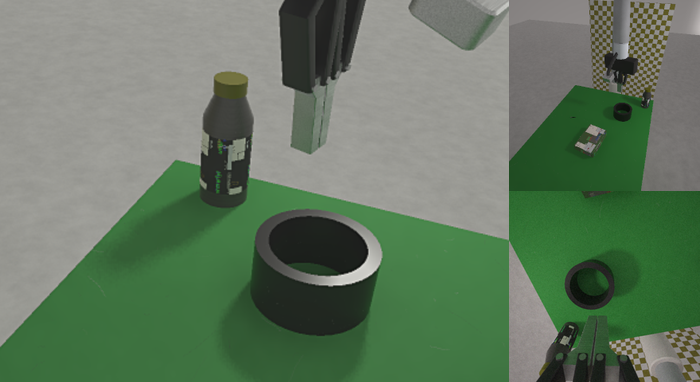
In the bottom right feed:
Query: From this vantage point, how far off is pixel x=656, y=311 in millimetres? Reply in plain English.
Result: I'd estimate 271 mm.
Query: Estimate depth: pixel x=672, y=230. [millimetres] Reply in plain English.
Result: Close to 214 mm.
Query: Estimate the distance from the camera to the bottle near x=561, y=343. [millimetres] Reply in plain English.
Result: It's 231 mm away.
